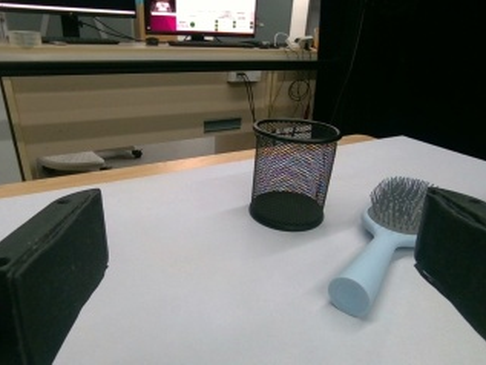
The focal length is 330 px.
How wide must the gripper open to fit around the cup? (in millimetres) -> roughly 77 millimeters
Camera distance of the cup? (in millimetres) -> roughly 322 millimeters
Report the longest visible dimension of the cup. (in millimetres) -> roughly 125 millimeters
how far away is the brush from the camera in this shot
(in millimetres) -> roughly 286 millimeters
